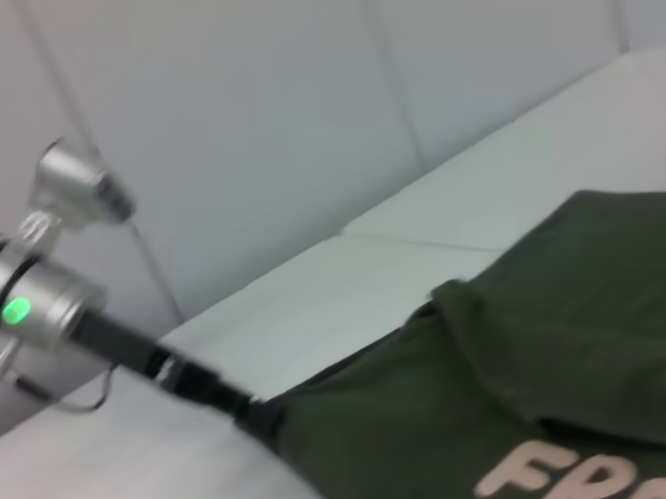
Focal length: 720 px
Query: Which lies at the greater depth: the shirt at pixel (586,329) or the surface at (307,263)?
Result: the surface at (307,263)
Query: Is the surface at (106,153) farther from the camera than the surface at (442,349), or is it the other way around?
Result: the surface at (106,153)
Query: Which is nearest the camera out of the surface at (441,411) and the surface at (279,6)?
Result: the surface at (441,411)
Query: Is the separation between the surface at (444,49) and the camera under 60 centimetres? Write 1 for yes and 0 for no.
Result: 0
